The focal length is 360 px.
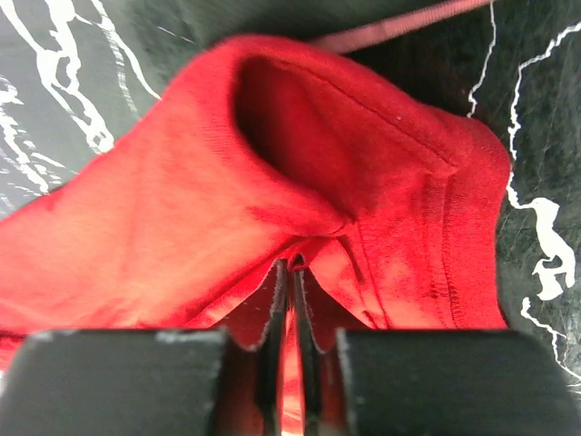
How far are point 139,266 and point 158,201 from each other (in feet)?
0.242

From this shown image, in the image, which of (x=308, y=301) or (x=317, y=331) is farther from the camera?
(x=308, y=301)

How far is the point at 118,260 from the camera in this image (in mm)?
227

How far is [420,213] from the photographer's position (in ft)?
0.431

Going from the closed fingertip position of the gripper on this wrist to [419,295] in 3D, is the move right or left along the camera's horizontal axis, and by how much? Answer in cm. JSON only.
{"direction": "right", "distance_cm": 5.9}

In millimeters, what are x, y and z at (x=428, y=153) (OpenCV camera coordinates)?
(38, -19, 100)

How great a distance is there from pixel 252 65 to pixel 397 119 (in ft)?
0.127

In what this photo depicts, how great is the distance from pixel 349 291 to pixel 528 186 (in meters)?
0.088

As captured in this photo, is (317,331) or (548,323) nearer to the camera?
(317,331)

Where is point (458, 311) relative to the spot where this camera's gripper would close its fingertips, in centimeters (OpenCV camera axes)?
(7.5, 2.0, 0.8)

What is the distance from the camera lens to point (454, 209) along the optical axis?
126 mm

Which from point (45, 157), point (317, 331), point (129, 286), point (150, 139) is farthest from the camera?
point (129, 286)

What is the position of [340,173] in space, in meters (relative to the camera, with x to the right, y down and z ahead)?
(0.017, -0.017, 0.128)

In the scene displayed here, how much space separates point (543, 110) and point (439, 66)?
0.034 m

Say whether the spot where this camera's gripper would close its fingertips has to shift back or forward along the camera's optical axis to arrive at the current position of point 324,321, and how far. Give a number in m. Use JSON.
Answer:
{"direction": "back", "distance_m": 0.064}

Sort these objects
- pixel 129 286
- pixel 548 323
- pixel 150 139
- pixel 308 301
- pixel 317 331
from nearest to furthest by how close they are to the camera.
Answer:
pixel 317 331 → pixel 308 301 → pixel 150 139 → pixel 548 323 → pixel 129 286

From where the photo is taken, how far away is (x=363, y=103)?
90 mm

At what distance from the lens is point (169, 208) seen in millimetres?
152

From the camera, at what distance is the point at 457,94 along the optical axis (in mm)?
112

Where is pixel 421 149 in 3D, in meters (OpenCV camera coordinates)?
(0.036, -0.020, 0.099)

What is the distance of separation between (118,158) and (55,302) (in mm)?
217

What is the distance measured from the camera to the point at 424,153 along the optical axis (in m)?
0.101

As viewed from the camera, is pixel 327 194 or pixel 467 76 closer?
pixel 467 76

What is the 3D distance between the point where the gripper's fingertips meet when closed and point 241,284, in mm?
53

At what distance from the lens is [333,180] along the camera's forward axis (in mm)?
130

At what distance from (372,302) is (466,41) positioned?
0.119 metres

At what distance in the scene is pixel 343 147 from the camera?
117 mm
